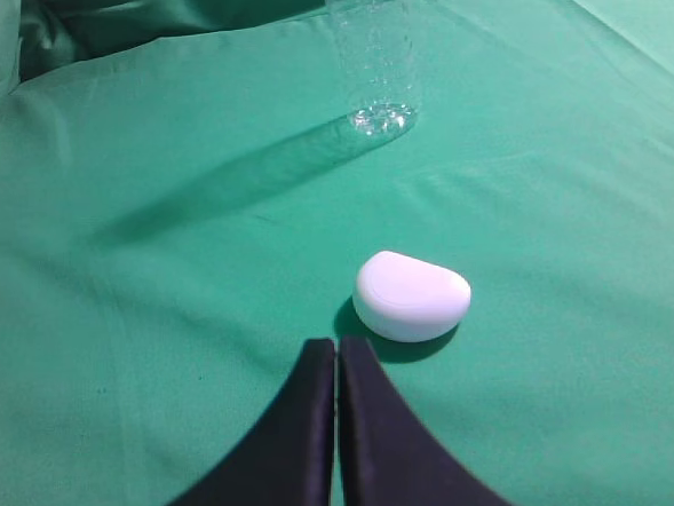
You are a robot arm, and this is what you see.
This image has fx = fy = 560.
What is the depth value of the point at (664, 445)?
23.2 centimeters.

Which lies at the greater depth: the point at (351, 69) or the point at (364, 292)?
The point at (351, 69).

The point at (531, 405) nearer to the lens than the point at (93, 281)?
Yes.

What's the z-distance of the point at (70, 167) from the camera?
48.0 centimeters.

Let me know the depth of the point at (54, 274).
38.7 centimeters.

